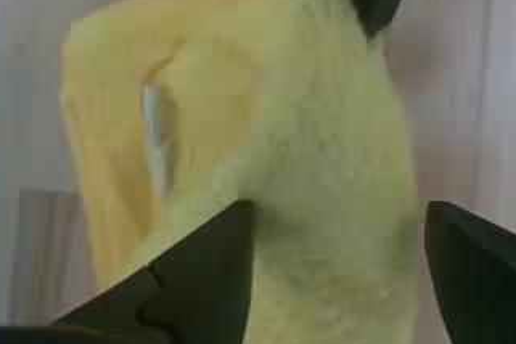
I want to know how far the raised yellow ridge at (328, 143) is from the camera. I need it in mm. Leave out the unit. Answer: 99
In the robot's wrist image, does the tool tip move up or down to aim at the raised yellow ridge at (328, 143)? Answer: up
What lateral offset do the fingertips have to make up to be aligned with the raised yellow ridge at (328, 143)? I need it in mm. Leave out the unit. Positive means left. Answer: 3
